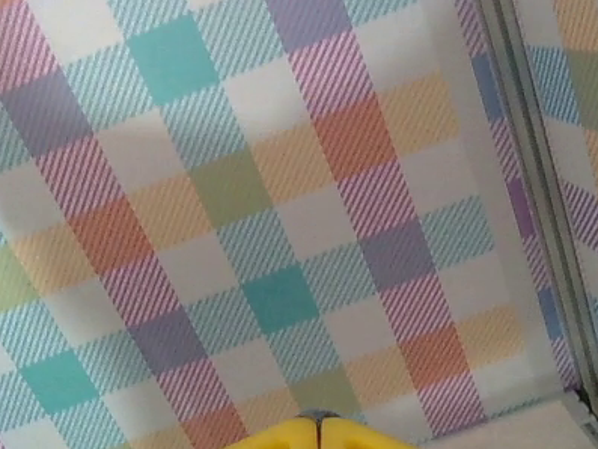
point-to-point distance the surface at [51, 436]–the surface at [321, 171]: 57.2cm.
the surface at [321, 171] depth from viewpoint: 78.1cm.
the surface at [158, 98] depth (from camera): 74.3cm.
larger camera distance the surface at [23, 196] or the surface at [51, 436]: The surface at [51, 436].
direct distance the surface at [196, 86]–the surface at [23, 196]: 27.2cm.
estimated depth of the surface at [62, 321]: 83.5cm.
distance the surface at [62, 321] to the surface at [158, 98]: 34.6cm.
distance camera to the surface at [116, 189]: 77.8cm.
